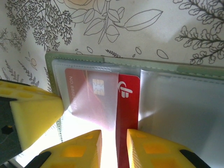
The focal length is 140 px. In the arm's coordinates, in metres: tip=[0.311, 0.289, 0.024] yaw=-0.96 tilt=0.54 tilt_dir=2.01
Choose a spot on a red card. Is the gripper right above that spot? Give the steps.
Red card: pixel (129, 105)
Spot straight below the gripper: (119, 130)
Gap right in the image ~ 0.007 m
Gap up in the image ~ 0.023 m
Image right, in the arm's axes = (cos(yaw), sin(yaw)) = (cos(-0.96), sin(-0.96)) = (0.574, -0.819)
Image up, in the arm's axes = (-sin(yaw), cos(yaw)) = (0.819, 0.574)
Move = gap right * image right + gap up * image up = 0.007 * (0.574, -0.819) + 0.023 * (0.819, 0.574) = (0.023, 0.007) m
Target = tip + move = (0.311, 0.289) + (0.023, 0.007) = (0.334, 0.296) m
Length of the move = sqrt(0.023**2 + 0.007**2) = 0.024 m
Lined up (within 0.02 m)? 0.024 >= 0.02, so no
